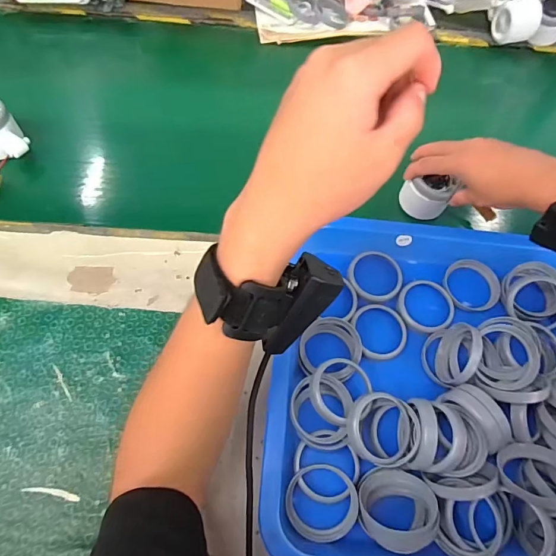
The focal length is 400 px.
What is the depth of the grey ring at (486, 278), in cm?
44.2
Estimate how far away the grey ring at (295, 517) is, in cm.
33.8
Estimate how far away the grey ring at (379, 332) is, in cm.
40.9
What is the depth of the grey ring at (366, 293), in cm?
43.4
